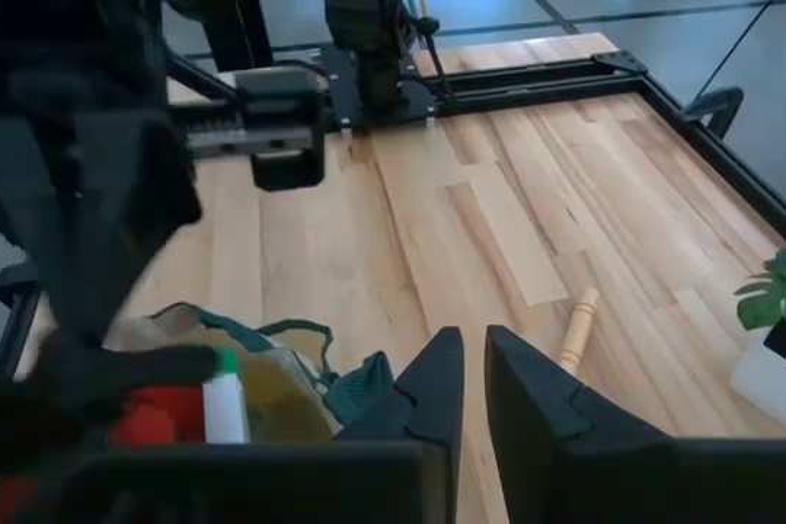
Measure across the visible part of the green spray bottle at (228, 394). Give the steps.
True size ≈ 1.8 cm
Endpoints: (202, 396), (243, 394)
Size in the image = sqrt((243 - 202)^2 + (396 - 394)^2) = 41 px
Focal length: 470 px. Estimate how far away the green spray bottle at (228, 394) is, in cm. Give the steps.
Distance from the camera = focal length * true size / size in the image = 470 * 1.8 / 41 = 20.6 cm
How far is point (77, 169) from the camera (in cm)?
17.3
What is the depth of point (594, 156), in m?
0.57
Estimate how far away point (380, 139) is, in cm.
58.6
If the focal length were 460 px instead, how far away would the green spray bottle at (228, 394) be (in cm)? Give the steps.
Distance from the camera = focal length * true size / size in the image = 460 * 1.8 / 41 = 20.2 cm
